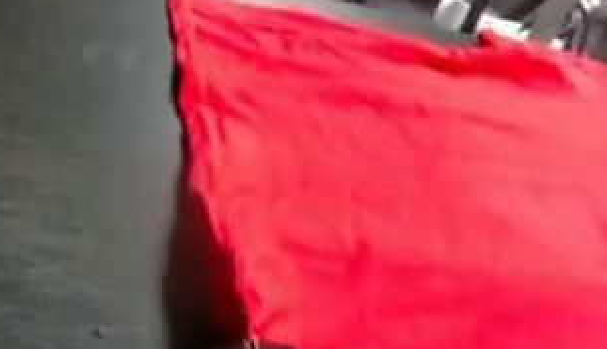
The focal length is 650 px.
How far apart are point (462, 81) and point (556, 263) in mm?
229

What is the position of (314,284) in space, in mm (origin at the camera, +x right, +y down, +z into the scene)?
(4, 49, 285)

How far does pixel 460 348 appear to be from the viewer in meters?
0.287

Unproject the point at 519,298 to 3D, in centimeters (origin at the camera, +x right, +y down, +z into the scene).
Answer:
(10.0, 5.9, 31.6)

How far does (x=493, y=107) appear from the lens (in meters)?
0.518

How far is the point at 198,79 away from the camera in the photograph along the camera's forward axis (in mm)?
404

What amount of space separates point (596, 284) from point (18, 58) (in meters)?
0.339

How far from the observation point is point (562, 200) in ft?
1.391

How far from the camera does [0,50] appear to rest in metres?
0.367

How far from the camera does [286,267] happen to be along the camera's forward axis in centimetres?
28.8

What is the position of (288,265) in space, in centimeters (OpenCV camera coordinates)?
(-0.7, 4.0, 28.9)

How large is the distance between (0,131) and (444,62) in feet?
1.218

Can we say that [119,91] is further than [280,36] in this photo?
No

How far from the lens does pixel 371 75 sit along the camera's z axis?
492mm

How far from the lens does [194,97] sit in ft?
1.263

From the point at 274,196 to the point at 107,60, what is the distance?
0.502 ft

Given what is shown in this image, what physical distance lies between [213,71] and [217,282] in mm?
191

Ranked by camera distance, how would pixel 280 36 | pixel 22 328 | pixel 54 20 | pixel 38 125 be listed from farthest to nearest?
pixel 280 36 → pixel 54 20 → pixel 38 125 → pixel 22 328

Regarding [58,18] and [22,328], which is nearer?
[22,328]

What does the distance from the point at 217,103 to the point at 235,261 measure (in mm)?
140

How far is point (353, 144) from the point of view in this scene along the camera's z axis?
15.80 inches

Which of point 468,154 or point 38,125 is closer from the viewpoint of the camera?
point 38,125

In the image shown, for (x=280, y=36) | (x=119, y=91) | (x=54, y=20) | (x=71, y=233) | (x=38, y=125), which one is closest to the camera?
(x=71, y=233)
